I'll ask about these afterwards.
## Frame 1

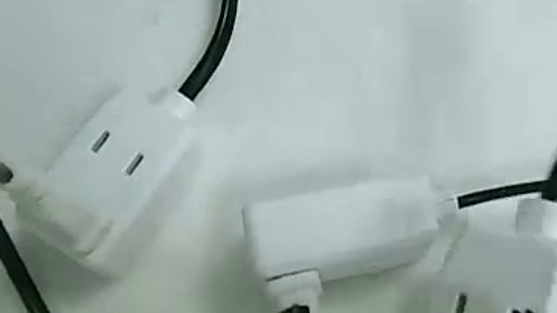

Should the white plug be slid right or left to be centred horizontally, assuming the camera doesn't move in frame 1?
right
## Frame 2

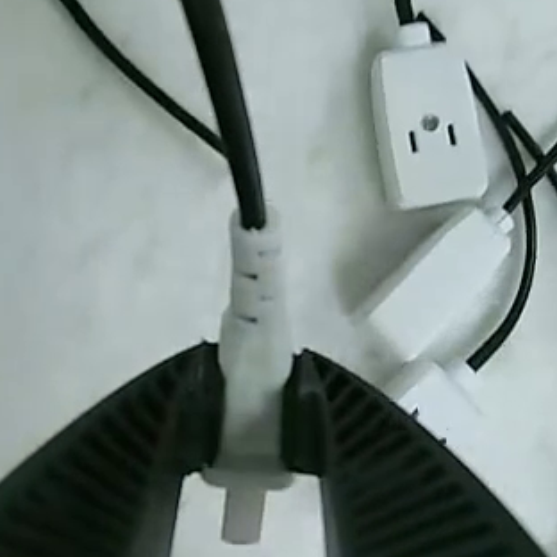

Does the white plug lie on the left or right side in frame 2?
right
